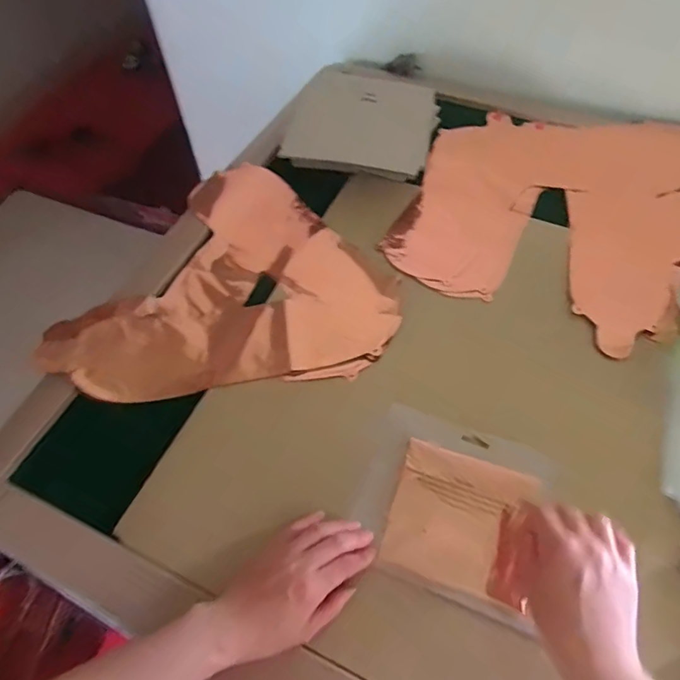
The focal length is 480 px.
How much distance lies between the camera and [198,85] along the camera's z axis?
1.311 meters

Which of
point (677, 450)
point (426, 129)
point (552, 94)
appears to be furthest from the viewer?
point (552, 94)

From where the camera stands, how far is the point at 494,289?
24.17 inches

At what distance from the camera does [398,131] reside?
729mm

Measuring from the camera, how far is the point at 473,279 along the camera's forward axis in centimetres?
62.3

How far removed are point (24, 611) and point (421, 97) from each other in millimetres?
840

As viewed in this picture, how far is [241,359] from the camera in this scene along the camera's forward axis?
57.0cm

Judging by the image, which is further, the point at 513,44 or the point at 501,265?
the point at 513,44

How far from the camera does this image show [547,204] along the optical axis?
27.52 inches

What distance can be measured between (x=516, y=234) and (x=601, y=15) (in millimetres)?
388

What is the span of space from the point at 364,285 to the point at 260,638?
0.398 metres

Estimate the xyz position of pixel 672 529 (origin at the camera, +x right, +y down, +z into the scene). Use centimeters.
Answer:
(31.6, 18.0, 45.5)

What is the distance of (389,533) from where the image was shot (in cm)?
45.9

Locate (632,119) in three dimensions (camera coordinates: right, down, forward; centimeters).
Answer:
(49.3, -37.1, 80.7)

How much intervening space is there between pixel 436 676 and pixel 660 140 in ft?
2.668

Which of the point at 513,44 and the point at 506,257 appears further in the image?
the point at 513,44

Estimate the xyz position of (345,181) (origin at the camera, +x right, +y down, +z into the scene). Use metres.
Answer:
(0.009, -0.235, 0.711)

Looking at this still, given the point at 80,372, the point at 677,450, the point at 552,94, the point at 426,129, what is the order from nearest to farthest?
the point at 677,450 → the point at 80,372 → the point at 426,129 → the point at 552,94

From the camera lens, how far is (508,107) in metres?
0.852

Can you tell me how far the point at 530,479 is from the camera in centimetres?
45.2

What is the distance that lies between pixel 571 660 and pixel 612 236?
1.828ft

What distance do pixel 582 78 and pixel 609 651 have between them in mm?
822

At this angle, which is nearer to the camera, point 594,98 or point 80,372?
point 80,372
